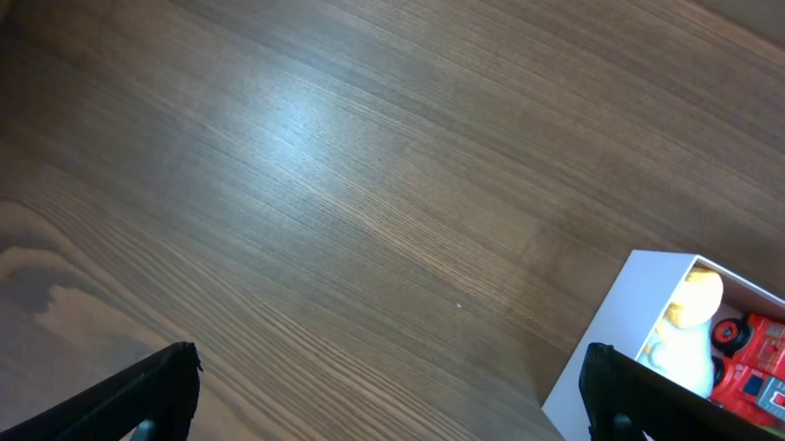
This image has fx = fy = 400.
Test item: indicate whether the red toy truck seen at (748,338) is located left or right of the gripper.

right

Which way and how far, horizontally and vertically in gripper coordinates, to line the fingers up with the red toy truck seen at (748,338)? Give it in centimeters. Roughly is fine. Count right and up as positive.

[33, -19]

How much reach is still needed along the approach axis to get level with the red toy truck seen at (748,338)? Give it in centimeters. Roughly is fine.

21

